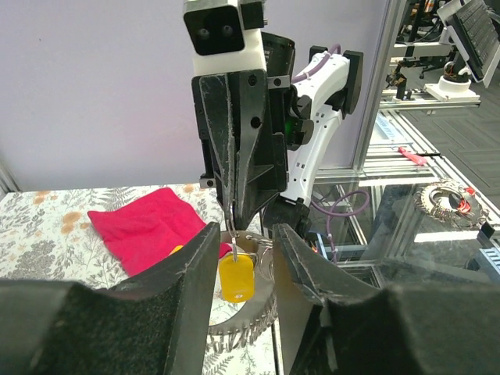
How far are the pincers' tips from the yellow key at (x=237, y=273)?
I estimate 4.7 centimeters.
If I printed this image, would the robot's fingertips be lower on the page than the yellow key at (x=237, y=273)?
No.
